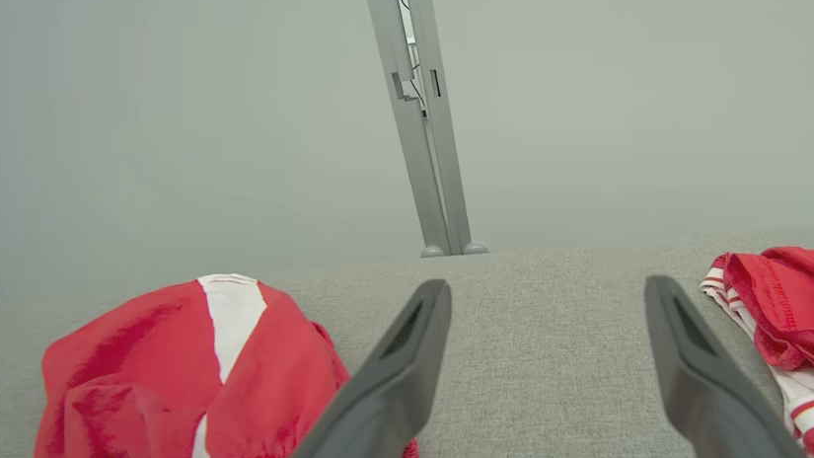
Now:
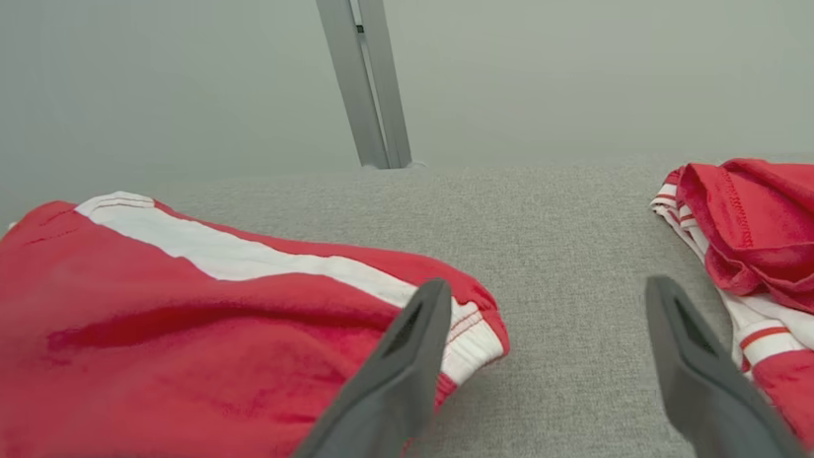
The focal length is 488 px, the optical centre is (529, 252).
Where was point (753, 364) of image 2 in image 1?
[803, 432]
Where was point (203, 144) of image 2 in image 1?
[288, 231]
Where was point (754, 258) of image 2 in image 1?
[798, 337]
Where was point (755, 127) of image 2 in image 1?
[793, 200]
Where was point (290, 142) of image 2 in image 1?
[363, 228]
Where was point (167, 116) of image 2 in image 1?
[258, 208]
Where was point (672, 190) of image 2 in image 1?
[719, 274]
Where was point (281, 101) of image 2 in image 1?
[358, 192]
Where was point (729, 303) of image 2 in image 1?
[779, 377]
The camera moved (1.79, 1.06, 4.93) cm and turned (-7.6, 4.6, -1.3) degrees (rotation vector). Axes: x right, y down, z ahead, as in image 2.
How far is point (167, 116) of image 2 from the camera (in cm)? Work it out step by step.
Same point in image 1: (258, 208)
Lens distortion: too large to triangulate
Estimated depth: about 64.8 cm
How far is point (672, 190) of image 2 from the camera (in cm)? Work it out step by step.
Same point in image 1: (719, 274)
Lens distortion: small
Without the rotation = (719, 274) rotated by (7.6, -4.6, 1.3) degrees = (676, 213)
Shift in y = 213 - 190 = 23 px
Pixels from centre = 213 - 252 = -39 px
Depth = (focal length * move down - pixels from centre * move ahead) / shift = (488 * 1.06 - (-39) * 4.93) / 23 = (517.28 - (-192.27)) / 23 = 709.55 / 23 = 30.8 cm
